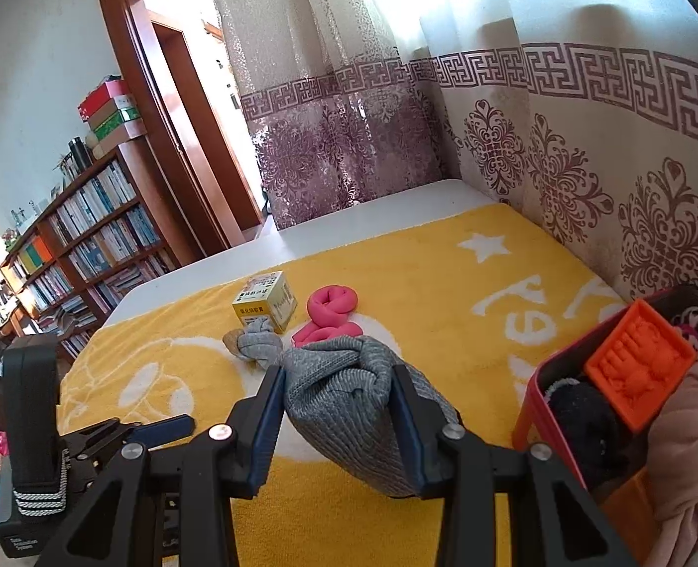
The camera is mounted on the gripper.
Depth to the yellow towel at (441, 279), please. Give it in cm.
about 30.1 cm

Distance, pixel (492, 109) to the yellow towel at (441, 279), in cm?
about 24.4 cm

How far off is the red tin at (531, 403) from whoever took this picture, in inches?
about 4.7 in

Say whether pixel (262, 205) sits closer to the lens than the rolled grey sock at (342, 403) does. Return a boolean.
false

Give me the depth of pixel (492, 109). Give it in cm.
about 32.1 cm

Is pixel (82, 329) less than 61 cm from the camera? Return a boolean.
false

